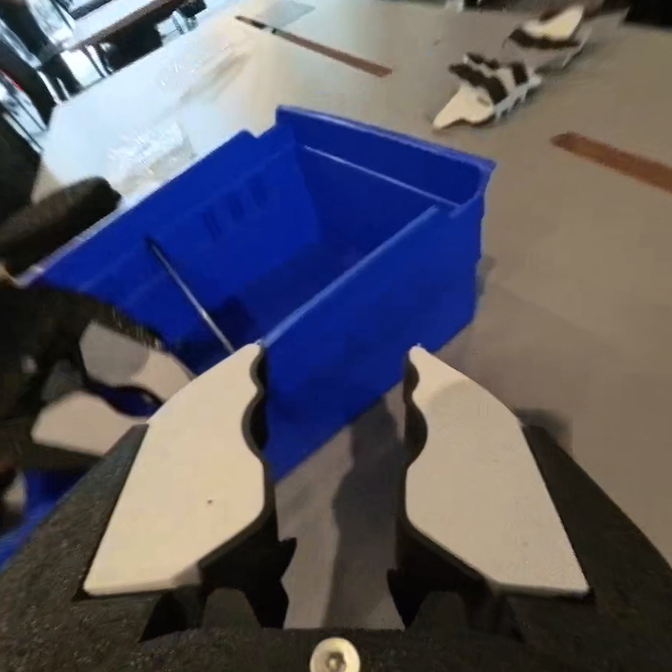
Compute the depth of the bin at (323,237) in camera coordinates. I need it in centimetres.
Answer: Roughly 39 centimetres.
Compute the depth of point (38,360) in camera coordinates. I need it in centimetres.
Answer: Roughly 20 centimetres.
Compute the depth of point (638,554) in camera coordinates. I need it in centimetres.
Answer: Roughly 6 centimetres.
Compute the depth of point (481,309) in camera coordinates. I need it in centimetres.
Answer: Roughly 28 centimetres.
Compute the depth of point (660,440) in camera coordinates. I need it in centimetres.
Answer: Roughly 19 centimetres.
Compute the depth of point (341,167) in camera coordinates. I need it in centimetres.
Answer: Roughly 30 centimetres.
